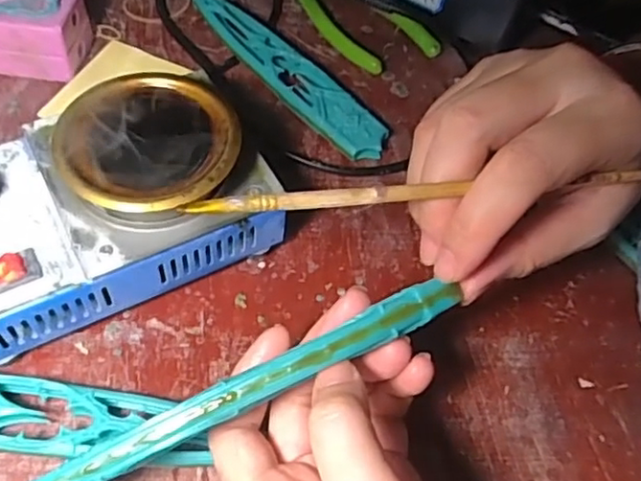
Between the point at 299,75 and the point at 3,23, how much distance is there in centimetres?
16.8

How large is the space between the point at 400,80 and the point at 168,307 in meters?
0.208

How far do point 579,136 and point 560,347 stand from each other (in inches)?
5.35

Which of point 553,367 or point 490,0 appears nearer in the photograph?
point 553,367

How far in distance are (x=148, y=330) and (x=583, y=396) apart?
8.02 inches

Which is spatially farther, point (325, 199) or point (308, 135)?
point (308, 135)

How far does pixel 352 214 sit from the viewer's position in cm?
33.0

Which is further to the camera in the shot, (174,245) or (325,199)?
(174,245)

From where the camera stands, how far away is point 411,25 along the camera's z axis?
0.411 metres

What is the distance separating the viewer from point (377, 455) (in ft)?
0.601

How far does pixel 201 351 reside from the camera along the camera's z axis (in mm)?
280

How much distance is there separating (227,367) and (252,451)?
0.063 metres

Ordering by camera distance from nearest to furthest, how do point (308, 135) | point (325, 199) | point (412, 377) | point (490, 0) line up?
point (325, 199) < point (412, 377) < point (308, 135) < point (490, 0)

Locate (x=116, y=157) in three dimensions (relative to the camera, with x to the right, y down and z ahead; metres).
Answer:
(-0.085, -0.034, 0.253)

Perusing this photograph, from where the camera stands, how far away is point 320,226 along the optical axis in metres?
0.325

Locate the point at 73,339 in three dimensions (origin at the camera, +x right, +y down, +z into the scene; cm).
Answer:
(-11.3, 4.5, 27.5)

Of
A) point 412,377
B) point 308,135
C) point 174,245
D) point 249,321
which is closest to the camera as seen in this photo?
point 412,377

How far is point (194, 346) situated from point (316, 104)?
0.517ft

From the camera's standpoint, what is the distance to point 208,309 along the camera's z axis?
0.292m

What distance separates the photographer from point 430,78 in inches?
15.61

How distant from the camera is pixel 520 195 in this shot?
0.197 meters

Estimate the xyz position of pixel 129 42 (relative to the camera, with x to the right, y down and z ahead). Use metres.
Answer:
(-0.121, -0.126, 0.388)

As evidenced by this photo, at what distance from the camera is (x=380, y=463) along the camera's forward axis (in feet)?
0.596
